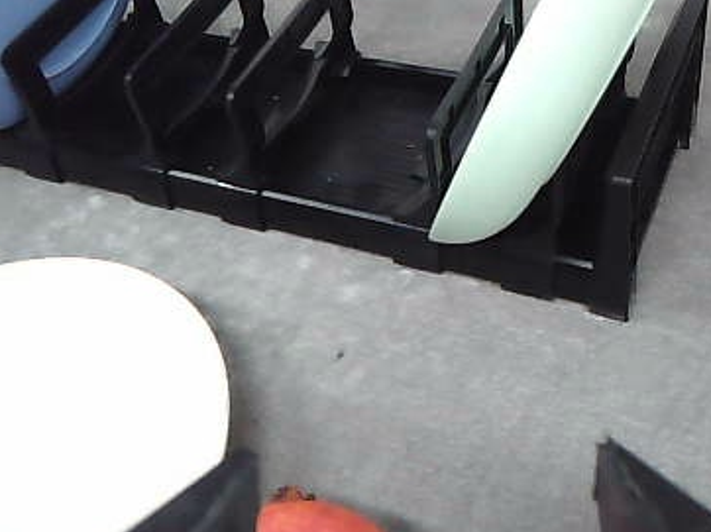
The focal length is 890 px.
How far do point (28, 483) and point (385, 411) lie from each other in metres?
0.142

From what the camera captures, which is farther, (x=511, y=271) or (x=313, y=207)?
(x=313, y=207)

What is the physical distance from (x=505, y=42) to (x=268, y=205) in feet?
0.430

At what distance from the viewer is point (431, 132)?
33.6 centimetres

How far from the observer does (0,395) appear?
0.391 m

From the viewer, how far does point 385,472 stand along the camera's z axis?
0.330 meters

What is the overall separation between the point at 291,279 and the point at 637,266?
0.151 meters

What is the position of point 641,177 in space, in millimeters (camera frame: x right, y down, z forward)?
(102, -32, 310)

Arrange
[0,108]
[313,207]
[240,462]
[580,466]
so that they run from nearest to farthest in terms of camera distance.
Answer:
[240,462], [580,466], [313,207], [0,108]

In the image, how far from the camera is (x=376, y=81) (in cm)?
45.8

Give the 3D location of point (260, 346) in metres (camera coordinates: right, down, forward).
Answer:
(-0.040, 0.034, 0.381)

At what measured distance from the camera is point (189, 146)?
450 mm

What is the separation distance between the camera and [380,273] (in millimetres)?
393

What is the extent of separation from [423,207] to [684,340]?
0.121 m

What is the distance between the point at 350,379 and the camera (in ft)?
1.181

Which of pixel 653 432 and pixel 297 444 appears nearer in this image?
pixel 653 432

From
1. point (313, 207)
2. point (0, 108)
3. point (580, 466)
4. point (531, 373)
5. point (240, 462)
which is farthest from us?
point (0, 108)

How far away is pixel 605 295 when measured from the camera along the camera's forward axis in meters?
0.346

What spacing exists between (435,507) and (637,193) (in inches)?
5.31

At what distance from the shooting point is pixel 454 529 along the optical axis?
31.0 centimetres

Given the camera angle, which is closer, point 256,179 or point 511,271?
point 511,271

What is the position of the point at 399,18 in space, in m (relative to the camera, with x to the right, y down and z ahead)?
(0.026, -0.144, 0.514)

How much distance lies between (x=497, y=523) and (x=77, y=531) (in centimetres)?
15.5
